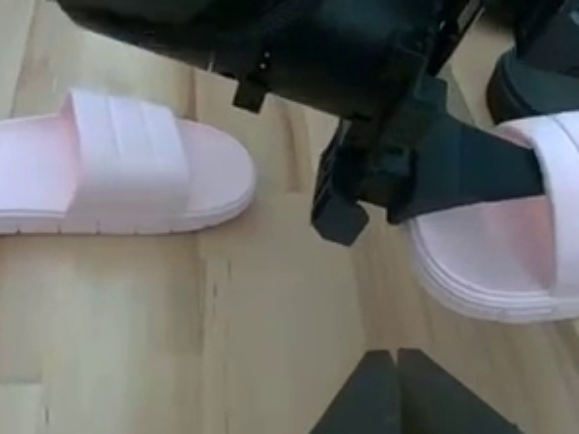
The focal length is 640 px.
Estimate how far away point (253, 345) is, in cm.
41.5
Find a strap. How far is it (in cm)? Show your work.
Location: (132, 153)
Edge pixels: (79, 152), (184, 152)
Size in pixels = 184 - 79 = 105 px
Physical size ≈ 6.7 cm
Depth = focal length · physical size / size in pixels = 640 · 6.7 / 105 = 40.8 cm
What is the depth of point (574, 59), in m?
0.210
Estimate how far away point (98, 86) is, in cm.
51.9
